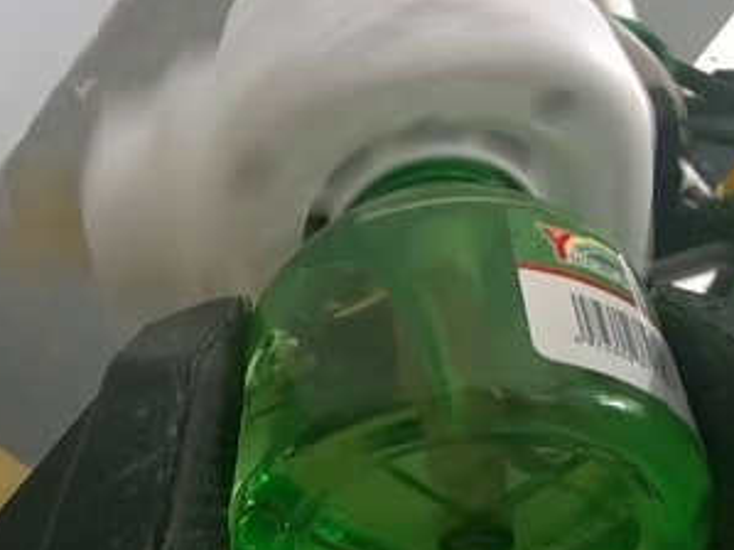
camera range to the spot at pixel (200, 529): 7.2cm
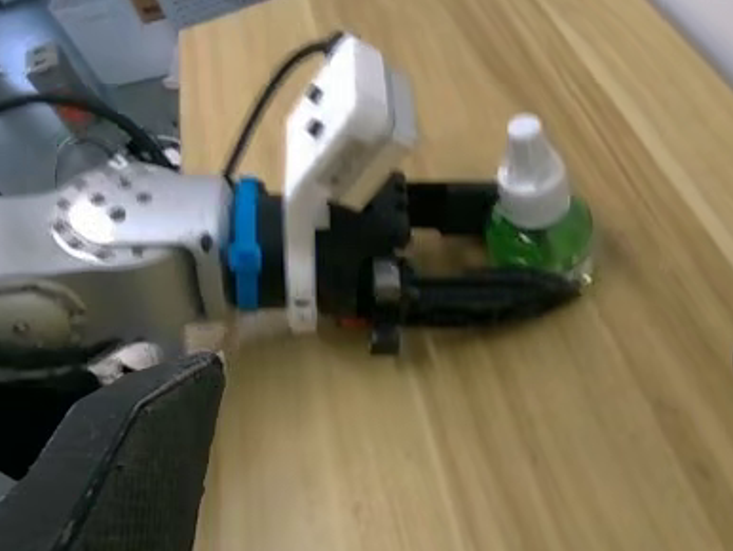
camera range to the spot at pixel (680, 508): 25.0cm
